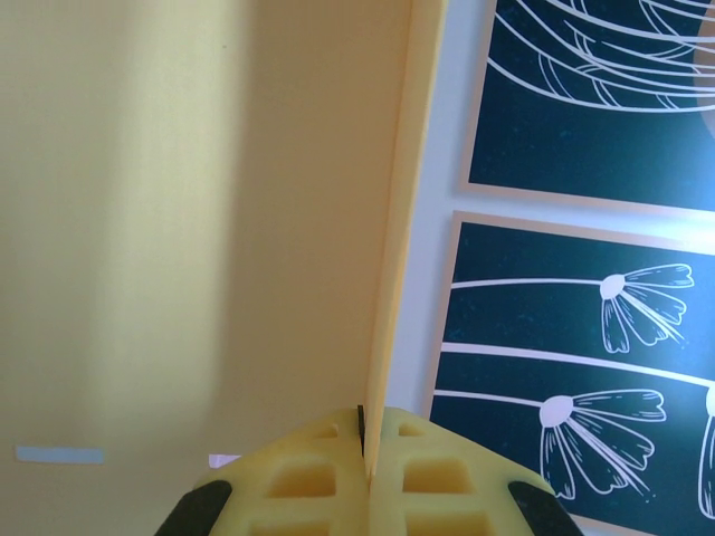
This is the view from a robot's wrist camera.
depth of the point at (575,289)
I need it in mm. Roughly 471 millimetres from the viewpoint.
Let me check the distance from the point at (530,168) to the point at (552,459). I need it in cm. About 32.5 centimetres, straight-line.
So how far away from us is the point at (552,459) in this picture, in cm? I'd estimate 49.3 centimetres.
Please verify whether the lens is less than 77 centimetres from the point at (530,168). yes
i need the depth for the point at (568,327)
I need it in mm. Estimated at 476 millimetres.
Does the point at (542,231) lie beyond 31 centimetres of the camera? yes
